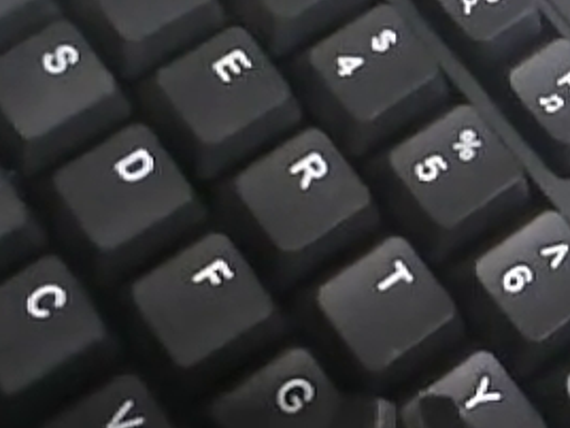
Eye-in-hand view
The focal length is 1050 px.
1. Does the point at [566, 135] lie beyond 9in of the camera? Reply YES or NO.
NO.
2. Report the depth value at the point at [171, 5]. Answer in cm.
Around 15.0cm.
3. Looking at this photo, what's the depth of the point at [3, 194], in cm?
Around 14.2cm.
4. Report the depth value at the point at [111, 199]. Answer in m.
Around 0.141m.
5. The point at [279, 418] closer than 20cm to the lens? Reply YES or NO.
YES.
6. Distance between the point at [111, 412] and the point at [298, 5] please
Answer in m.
Around 0.061m.
